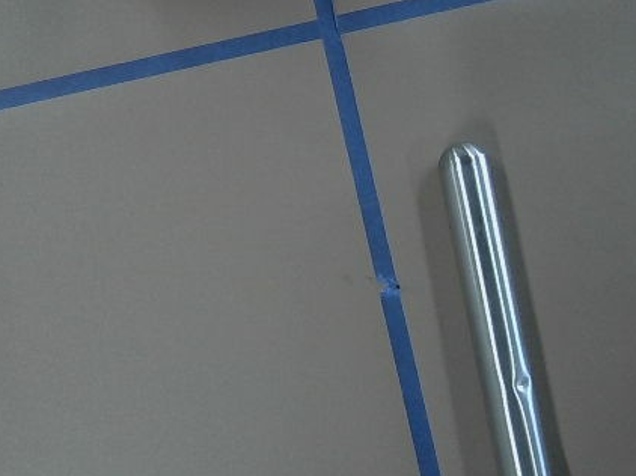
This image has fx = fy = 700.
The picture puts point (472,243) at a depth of 347 mm.
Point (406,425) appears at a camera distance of 360 mm.
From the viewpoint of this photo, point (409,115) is 359 mm away.
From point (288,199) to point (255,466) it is 137 mm.
